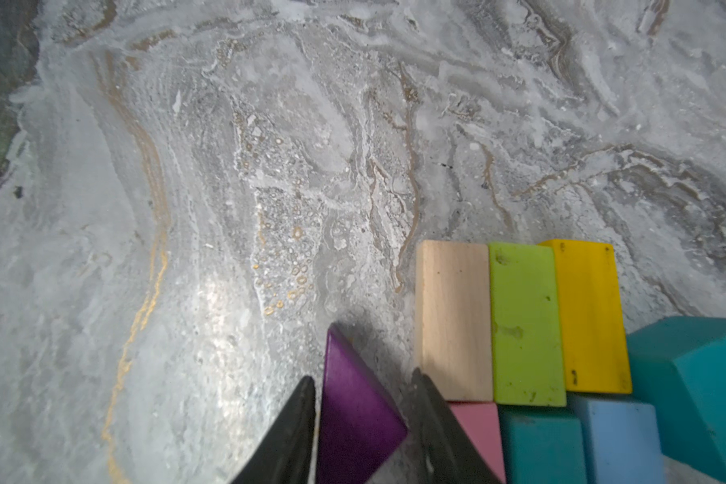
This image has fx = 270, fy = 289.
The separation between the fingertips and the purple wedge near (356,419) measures 12 mm.
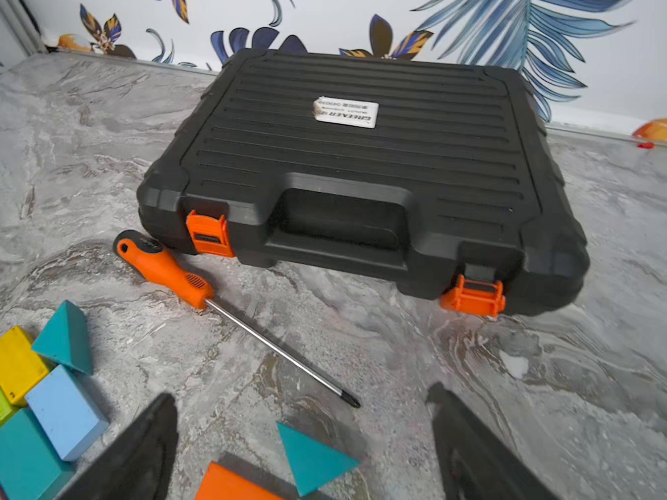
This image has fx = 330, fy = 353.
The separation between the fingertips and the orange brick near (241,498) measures 161 mm.
